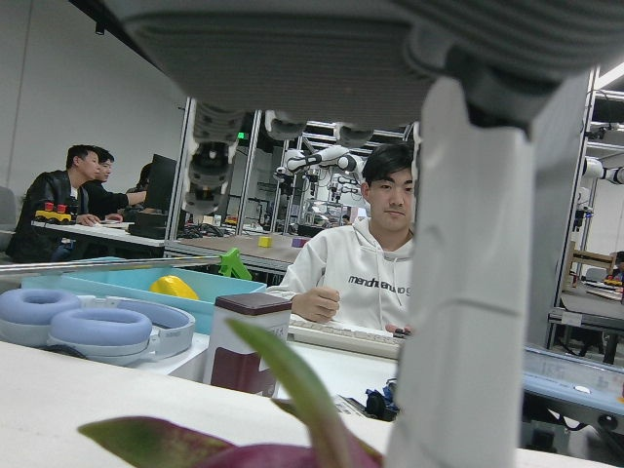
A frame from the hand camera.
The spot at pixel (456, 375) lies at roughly 66 mm from the camera.
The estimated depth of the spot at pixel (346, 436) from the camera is 100 mm.
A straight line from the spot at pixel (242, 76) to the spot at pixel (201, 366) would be 503 mm long.
